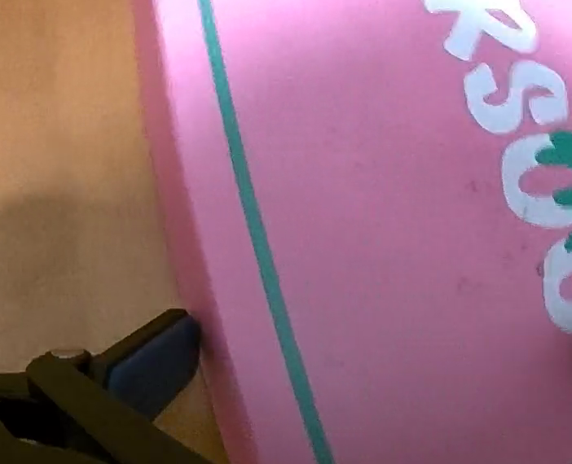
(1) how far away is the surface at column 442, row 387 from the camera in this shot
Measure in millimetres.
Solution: 135 millimetres
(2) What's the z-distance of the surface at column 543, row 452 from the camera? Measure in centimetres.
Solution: 13.0 centimetres
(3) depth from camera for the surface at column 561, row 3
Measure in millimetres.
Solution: 188 millimetres
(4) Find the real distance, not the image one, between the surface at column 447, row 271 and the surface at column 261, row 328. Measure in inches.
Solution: 1.9 inches
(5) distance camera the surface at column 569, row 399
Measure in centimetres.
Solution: 13.6 centimetres
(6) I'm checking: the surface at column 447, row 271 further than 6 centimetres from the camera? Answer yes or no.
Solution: Yes
